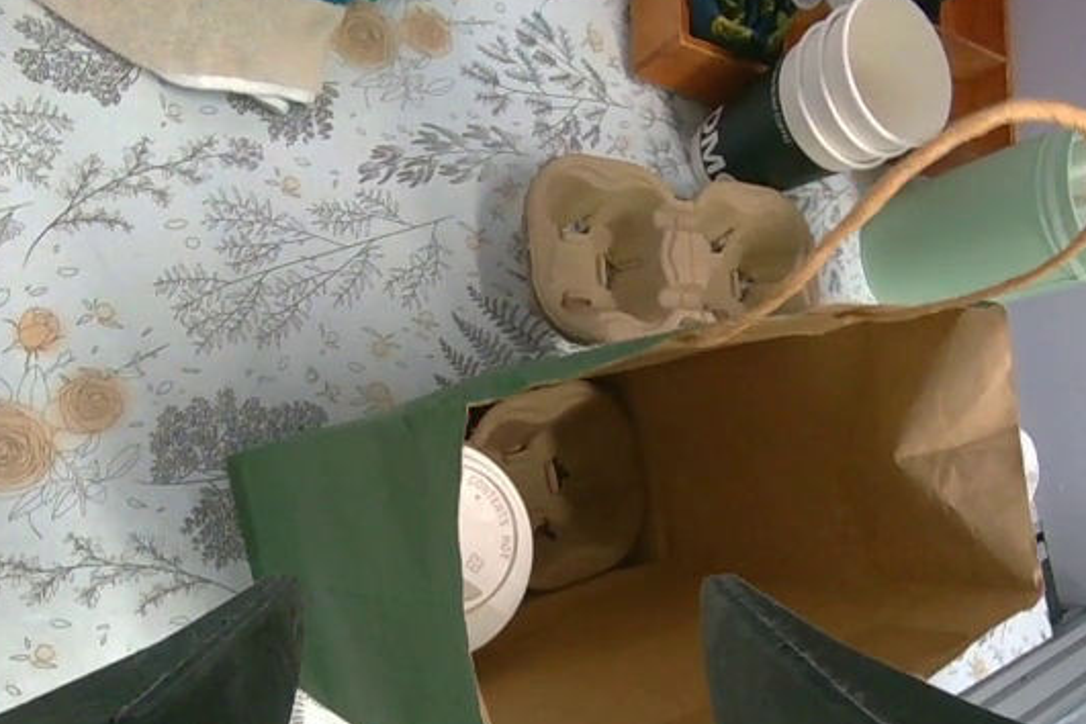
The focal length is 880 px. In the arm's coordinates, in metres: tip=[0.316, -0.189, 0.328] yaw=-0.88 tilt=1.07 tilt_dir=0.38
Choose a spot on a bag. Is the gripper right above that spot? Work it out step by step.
Bag: at (823, 418)
Going straight down, the gripper lands at: (189, 573)
Offset right in the image: about 0.220 m
Offset up in the image: about 0.067 m
Image right, in the arm's axes = (cos(yaw), sin(yaw)) = (cos(-0.88), sin(-0.88)) = (0.637, -0.771)
Image up, in the arm's axes = (-sin(yaw), cos(yaw)) = (0.771, 0.637)
Move = offset right * image right + offset up * image up = 0.220 * (0.637, -0.771) + 0.067 * (0.771, 0.637) = (0.192, -0.127) m
Target = tip + move = (0.316, -0.189) + (0.192, -0.127) = (0.508, -0.316) m
Distance to move = sqrt(0.192^2 + (-0.127)^2) = 0.230 m
Lined up (within 0.02 m)? 0.230 >= 0.02, so no
